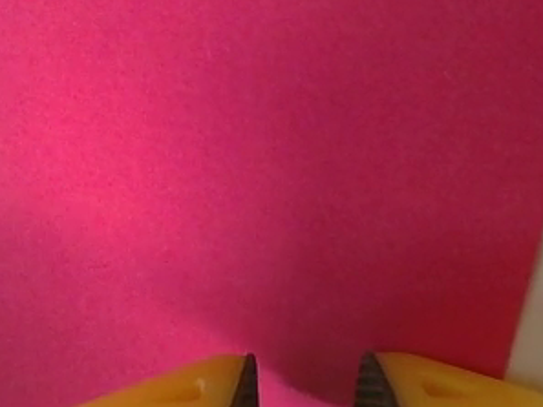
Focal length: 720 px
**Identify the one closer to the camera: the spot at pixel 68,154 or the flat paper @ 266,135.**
The flat paper @ 266,135.

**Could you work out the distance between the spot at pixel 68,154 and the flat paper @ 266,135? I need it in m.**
0.038 m.

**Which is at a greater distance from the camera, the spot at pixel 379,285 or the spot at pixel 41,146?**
The spot at pixel 41,146.

